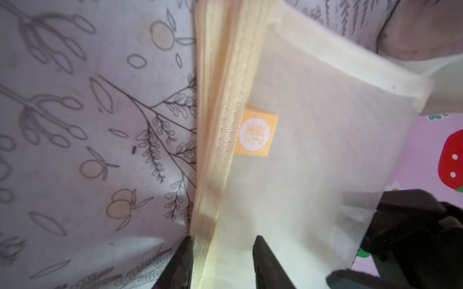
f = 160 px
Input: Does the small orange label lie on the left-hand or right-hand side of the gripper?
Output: right
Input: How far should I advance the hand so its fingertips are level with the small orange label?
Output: 1.7cm
